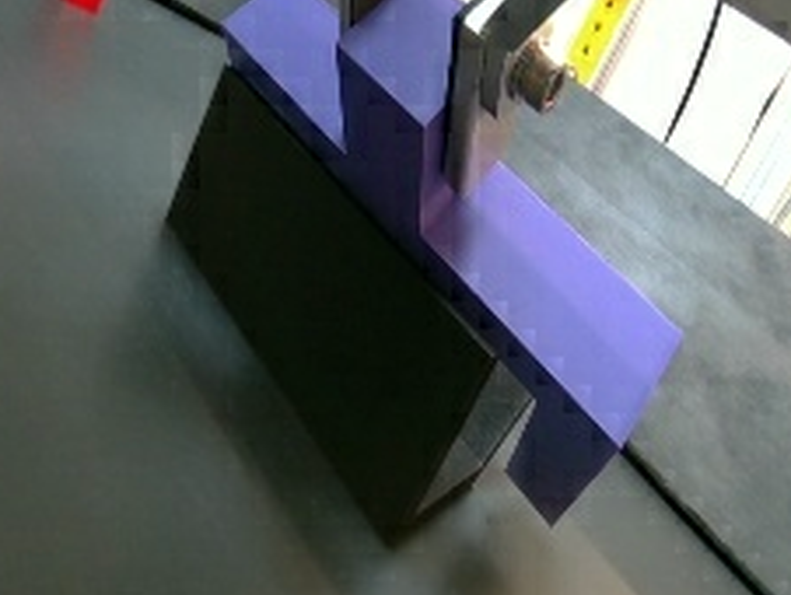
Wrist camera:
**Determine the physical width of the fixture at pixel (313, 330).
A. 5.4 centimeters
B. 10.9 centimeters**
A

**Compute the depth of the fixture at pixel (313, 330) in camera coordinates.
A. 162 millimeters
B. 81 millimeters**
A

